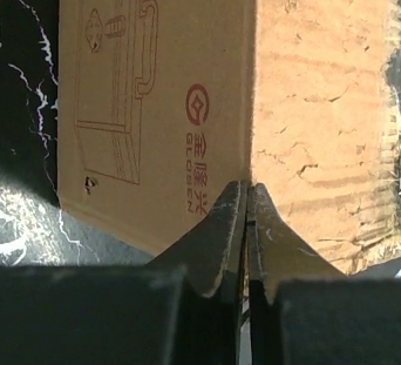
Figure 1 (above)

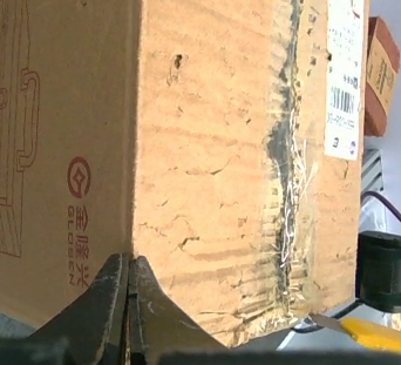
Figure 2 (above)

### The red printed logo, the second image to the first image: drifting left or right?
right

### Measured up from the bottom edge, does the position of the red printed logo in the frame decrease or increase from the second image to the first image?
increase

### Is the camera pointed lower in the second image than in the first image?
no

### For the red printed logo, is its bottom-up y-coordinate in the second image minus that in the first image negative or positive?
negative

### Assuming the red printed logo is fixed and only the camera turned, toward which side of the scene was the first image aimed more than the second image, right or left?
left

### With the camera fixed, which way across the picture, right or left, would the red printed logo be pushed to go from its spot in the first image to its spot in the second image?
left

